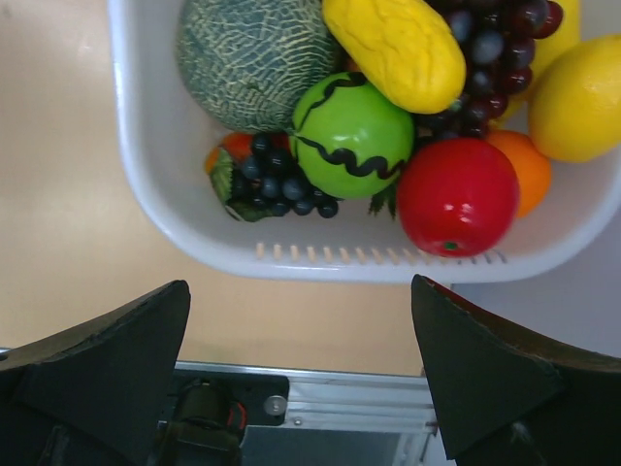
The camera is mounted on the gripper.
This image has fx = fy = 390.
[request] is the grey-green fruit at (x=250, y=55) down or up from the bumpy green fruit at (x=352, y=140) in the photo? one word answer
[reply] up
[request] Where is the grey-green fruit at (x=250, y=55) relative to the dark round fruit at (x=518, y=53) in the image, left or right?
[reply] left
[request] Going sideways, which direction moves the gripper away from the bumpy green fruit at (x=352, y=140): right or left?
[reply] left
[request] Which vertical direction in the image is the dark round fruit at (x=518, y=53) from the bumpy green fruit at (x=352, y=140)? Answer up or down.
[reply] up
